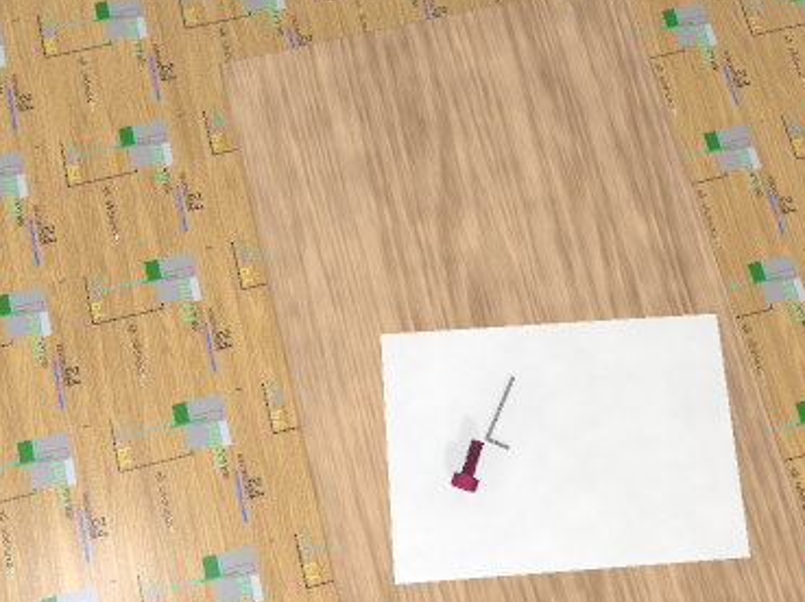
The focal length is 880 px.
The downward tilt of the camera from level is 75 deg.
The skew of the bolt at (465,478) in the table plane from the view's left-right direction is 71 deg.
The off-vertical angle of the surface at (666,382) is 90 deg.
